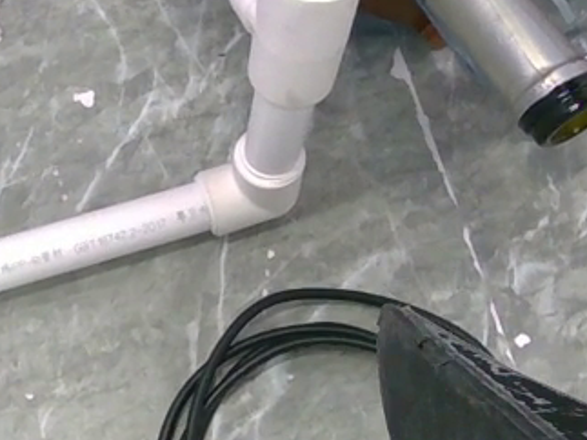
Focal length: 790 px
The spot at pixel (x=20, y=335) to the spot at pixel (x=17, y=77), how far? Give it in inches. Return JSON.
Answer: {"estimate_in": 6.0}
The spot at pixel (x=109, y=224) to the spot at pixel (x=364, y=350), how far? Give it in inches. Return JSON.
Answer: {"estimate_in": 5.4}
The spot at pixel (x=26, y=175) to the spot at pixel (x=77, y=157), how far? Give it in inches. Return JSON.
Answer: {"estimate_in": 1.1}
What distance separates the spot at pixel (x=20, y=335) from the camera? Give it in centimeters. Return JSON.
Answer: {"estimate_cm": 36.8}
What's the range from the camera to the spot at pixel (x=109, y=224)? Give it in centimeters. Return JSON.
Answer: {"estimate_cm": 37.0}
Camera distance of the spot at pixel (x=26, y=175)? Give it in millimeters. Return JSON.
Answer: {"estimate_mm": 404}
